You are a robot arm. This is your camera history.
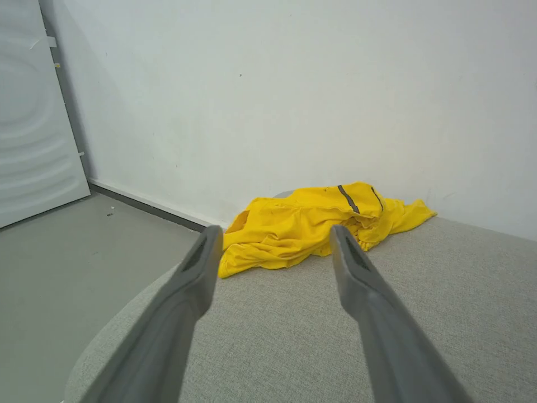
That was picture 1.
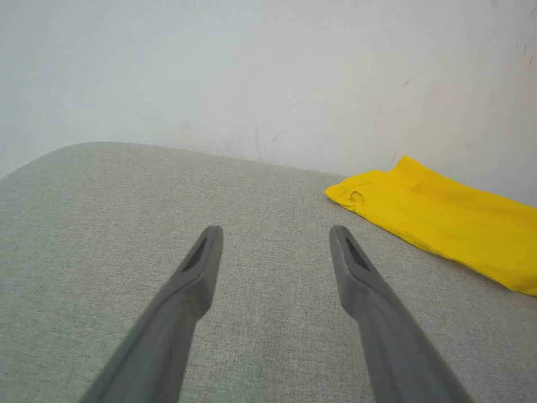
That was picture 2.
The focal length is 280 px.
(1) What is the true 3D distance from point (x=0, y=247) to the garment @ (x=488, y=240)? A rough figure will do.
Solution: ~46 cm
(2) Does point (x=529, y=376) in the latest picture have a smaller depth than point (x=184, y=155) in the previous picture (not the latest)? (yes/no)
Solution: yes
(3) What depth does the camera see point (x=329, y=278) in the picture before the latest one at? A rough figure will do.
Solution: ~32 cm
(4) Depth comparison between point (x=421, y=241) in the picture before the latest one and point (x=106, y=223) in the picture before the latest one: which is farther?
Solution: point (x=106, y=223) in the picture before the latest one
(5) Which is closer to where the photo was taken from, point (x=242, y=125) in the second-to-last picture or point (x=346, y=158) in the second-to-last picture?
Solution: point (x=346, y=158) in the second-to-last picture
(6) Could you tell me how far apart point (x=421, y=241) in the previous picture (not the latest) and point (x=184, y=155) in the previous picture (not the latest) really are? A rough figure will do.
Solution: ~82 cm
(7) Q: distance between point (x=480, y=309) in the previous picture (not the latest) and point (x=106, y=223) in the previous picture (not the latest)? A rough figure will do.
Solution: ~131 cm
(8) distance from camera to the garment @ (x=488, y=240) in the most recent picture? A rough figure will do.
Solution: ~27 cm
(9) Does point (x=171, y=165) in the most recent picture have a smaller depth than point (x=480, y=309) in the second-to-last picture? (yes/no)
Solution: no
